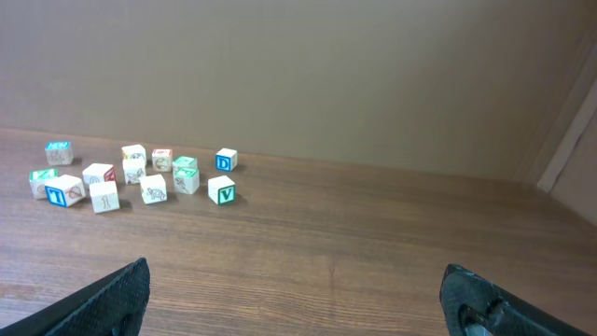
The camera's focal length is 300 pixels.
1. If you read the photo like a line of English text, does the green-printed cube at (185,175) come after or before the middle?
before
2. Would telling the robot to swing its gripper leftward in the camera frame send it away from it or toward it, with respect to the pale cube at (103,189)?
toward it
